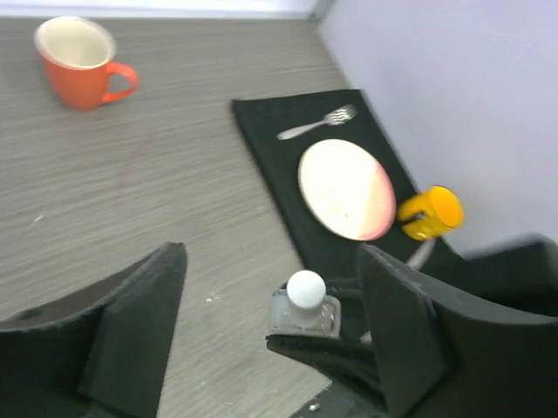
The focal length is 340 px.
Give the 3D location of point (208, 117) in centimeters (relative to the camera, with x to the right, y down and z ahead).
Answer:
(-12.4, -16.3, 59.5)

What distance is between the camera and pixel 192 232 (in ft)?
1.647

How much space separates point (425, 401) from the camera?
0.278 ft

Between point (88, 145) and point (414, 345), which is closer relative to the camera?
point (414, 345)

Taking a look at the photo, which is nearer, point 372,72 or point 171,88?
point 171,88

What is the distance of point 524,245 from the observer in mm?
135

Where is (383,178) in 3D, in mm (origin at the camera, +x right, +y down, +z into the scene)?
(212, -67, 702)

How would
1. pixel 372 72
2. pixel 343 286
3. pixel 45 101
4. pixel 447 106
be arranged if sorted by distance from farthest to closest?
1. pixel 372 72
2. pixel 447 106
3. pixel 45 101
4. pixel 343 286

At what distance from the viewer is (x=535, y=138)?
0.592 metres

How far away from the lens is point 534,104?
580mm

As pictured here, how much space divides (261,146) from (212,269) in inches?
9.31

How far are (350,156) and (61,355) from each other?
668mm

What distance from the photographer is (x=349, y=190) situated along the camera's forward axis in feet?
2.149

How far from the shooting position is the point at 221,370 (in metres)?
0.446

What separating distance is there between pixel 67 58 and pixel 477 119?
0.699 metres

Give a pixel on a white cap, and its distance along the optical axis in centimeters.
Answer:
(305, 288), 15.8 centimeters

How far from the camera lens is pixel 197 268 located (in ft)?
1.590

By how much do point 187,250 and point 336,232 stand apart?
254 mm
